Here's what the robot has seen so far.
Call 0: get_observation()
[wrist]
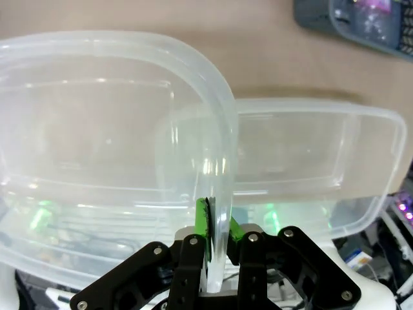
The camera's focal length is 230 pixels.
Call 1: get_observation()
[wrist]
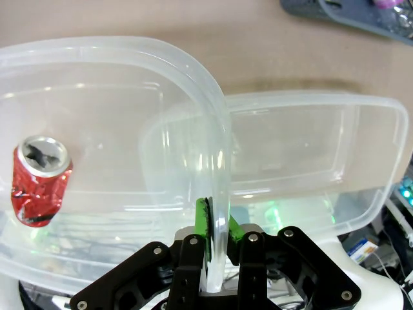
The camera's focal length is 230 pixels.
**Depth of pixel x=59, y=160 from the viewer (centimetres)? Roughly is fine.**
31 cm

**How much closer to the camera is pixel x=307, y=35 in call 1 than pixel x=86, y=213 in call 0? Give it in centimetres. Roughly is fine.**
11 cm

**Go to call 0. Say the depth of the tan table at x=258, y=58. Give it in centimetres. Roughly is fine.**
29 cm

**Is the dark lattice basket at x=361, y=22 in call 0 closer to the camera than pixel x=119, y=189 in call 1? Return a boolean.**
true

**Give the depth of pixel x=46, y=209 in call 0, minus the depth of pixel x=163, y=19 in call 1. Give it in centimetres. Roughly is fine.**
12 cm

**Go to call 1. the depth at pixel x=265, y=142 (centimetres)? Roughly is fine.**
33 cm

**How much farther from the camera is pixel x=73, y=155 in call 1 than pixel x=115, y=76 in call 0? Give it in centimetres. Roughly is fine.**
6 cm

